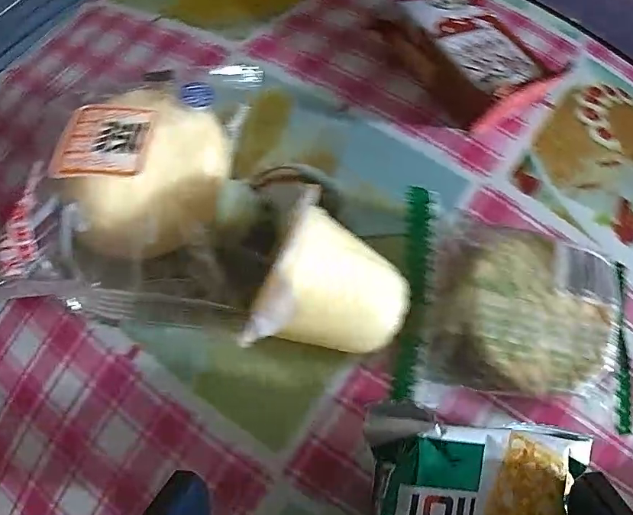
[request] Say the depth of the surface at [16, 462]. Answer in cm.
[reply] Its depth is about 13 cm.
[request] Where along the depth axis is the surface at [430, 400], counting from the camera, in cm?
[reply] Approximately 13 cm.
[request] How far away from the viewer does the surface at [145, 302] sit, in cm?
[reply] Somewhere near 12 cm.
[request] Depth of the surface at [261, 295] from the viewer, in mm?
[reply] Looks like 111 mm.
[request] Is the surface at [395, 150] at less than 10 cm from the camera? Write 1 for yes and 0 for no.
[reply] 0
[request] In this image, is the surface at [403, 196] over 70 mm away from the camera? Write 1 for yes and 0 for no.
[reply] 1
